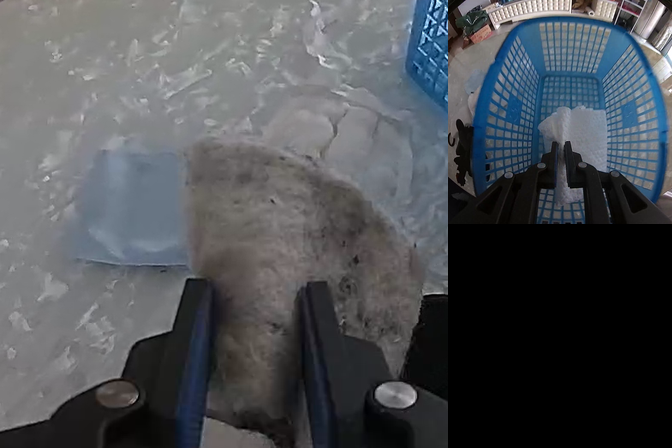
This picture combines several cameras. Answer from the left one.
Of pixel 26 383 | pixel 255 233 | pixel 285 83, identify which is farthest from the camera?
pixel 285 83

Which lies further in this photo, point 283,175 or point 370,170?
point 370,170

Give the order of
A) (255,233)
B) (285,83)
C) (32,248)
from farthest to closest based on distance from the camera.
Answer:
(285,83)
(32,248)
(255,233)

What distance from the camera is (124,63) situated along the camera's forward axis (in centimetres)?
36.6

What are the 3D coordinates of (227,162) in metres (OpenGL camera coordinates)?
(0.001, 0.015, -0.126)

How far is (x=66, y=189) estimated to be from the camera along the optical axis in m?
0.32

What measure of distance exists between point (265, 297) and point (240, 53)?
11.59 inches

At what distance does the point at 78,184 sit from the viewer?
1.053 ft

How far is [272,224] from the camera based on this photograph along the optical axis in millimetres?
120

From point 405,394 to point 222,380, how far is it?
1.83 inches

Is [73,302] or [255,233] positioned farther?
[73,302]

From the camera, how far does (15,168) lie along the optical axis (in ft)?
1.07

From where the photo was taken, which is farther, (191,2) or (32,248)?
(191,2)

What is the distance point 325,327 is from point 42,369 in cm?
21.8

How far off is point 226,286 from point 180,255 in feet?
0.61

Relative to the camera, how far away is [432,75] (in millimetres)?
324

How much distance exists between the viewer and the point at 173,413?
77 mm

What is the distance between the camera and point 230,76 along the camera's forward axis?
1.183ft

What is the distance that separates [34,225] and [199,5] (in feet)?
0.72

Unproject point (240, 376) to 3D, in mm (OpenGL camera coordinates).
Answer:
(3, -33, -111)

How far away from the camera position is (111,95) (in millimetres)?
353

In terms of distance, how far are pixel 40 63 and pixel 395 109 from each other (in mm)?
264

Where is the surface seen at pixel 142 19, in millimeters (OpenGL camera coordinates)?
(-66, 159, -388)
